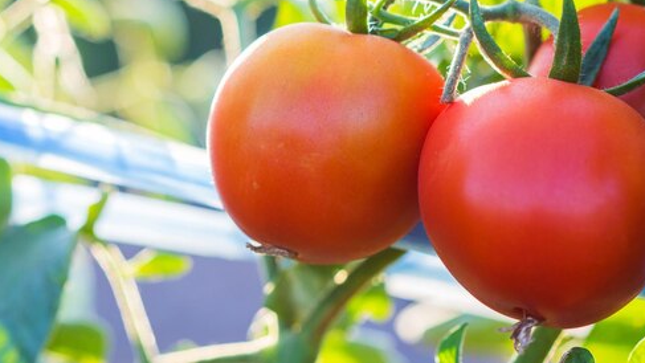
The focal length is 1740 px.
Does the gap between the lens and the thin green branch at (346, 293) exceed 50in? No.
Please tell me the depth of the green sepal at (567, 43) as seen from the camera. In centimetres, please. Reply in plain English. Relative to the camera, the green sepal at (567, 43) sits at a depth of 44.7cm.
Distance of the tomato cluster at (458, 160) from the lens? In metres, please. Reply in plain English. Looking through the camera, the tomato cluster at (458, 160) is about 0.437m away.
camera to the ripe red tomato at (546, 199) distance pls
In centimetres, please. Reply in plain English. The z-distance from the camera to the ripe red tomato at (546, 199) is 42.7cm.
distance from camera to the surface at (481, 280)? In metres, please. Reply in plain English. Measured from the camera, the surface at (481, 280) is 0.438m away.
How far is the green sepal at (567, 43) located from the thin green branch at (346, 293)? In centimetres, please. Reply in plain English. Taking depth into account, the green sepal at (567, 43) and the thin green branch at (346, 293) are 13.7cm apart.
